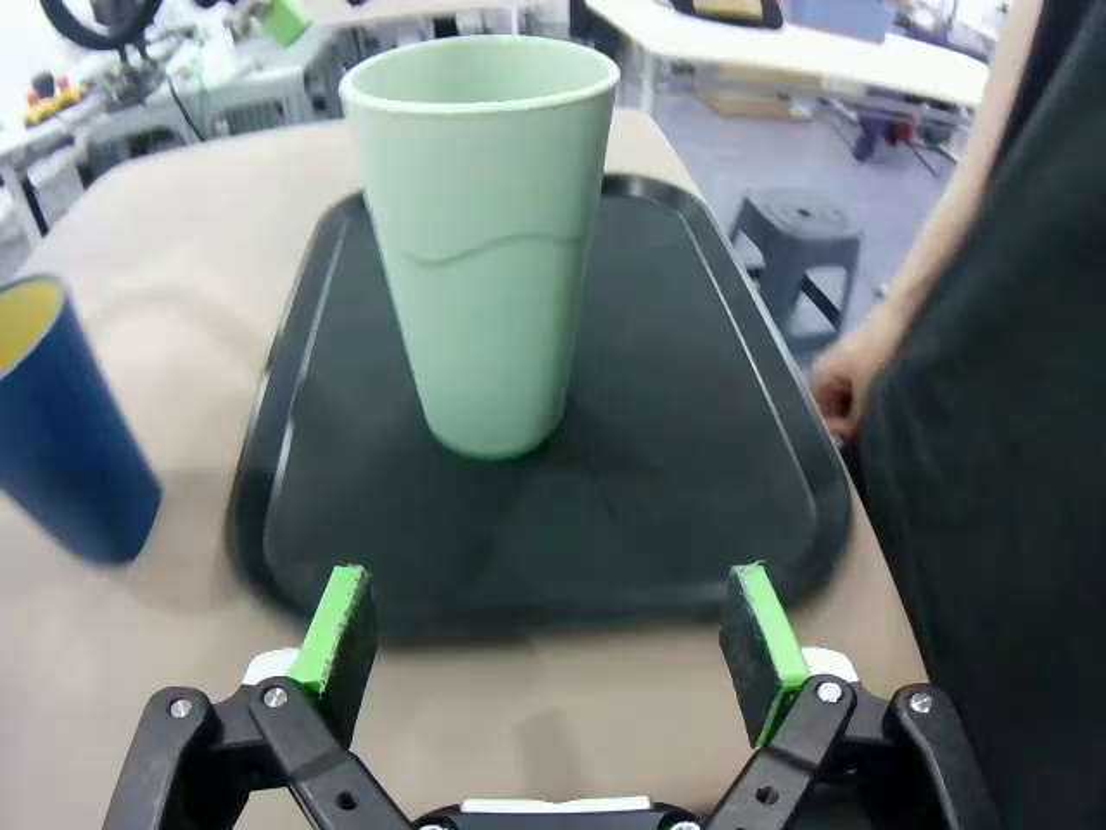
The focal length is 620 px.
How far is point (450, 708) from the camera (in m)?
0.205
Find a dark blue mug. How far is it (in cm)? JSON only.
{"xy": [61, 441], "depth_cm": 17.8}
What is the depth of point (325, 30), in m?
1.452
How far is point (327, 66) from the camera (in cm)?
138.6
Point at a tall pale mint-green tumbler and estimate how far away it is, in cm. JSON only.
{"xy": [481, 239], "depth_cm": 18.2}
